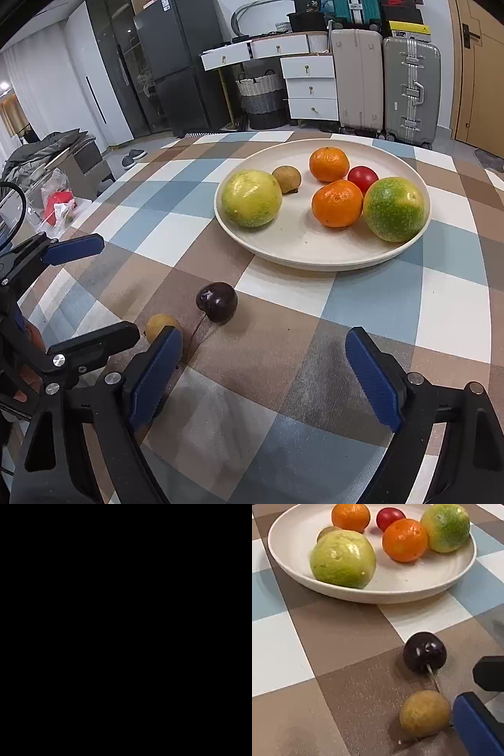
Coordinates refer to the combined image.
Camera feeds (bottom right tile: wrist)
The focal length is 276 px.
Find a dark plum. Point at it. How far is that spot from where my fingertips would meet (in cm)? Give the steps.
Where the fingertips would meet: pixel (336, 683), depth ≈ 13.1 cm
Dark plum: pixel (424, 652), depth ≈ 15.5 cm
Forward = object depth - fingertip depth = 15.5 - 13.1 = 2.4 cm
Right of the fingertips ≈ 5.2 cm
Down from the fingertips ≈ -1.0 cm
Distance = sqrt(forward^2 + right^2 + down^2) = sqrt(2.4^2 + 5.2^2 + (-1.0)^2) = 5.8 cm
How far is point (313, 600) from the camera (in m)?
0.22
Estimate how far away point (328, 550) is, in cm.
18.8
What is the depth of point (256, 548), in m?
0.28
